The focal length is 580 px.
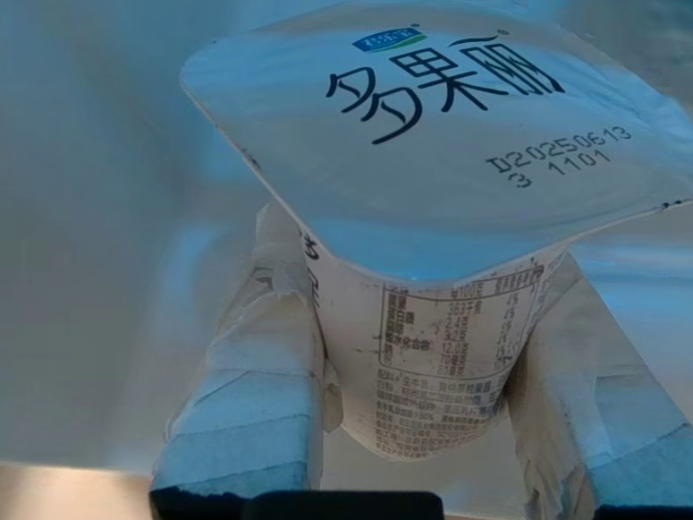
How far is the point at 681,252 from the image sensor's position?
0.451ft

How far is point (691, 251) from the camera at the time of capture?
13.7cm

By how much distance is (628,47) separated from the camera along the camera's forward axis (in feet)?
0.50

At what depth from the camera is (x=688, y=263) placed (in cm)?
13.6

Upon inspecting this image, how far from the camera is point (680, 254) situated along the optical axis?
138 millimetres
